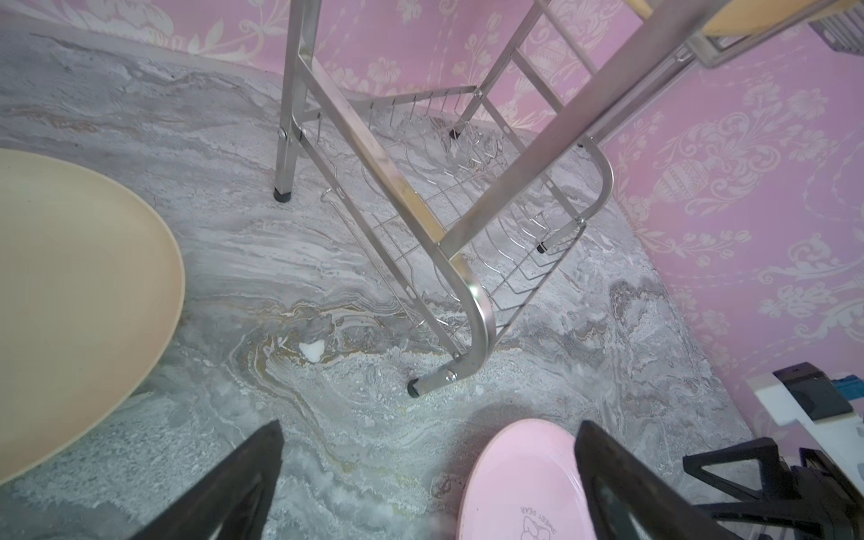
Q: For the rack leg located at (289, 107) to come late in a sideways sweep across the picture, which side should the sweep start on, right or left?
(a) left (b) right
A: b
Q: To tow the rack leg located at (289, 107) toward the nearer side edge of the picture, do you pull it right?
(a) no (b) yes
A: a
